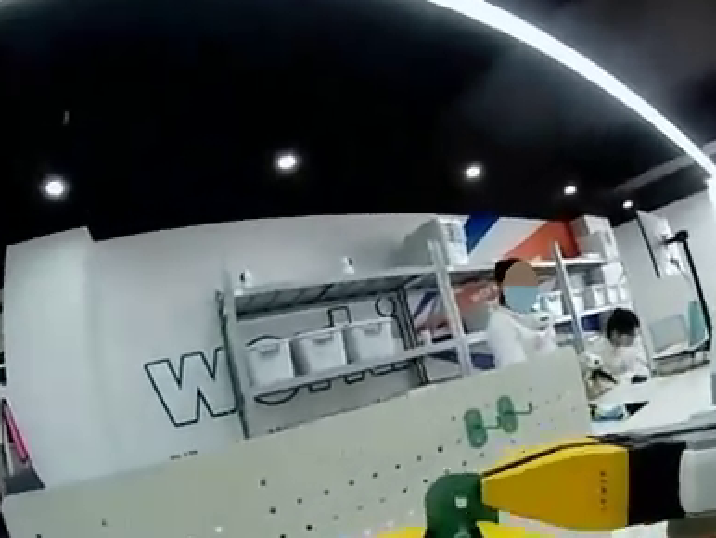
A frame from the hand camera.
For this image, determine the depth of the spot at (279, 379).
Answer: 2135 millimetres
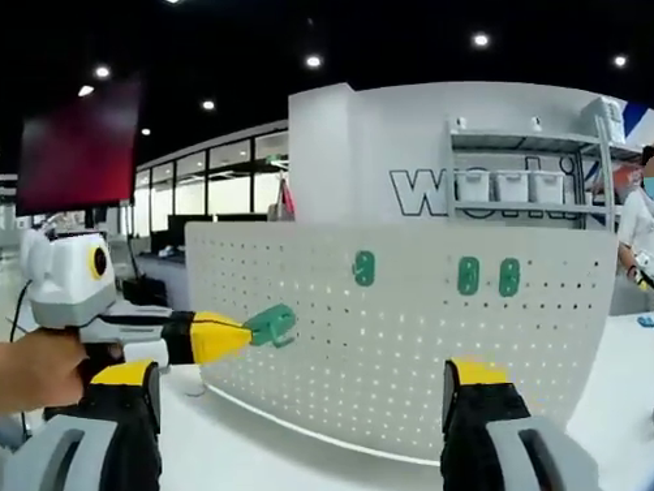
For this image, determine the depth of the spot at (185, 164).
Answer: 4688 millimetres
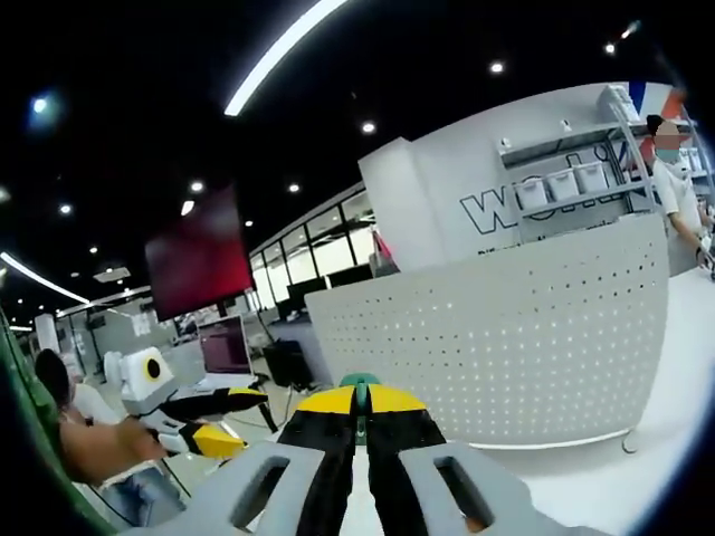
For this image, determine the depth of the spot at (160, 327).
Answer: 3478 millimetres
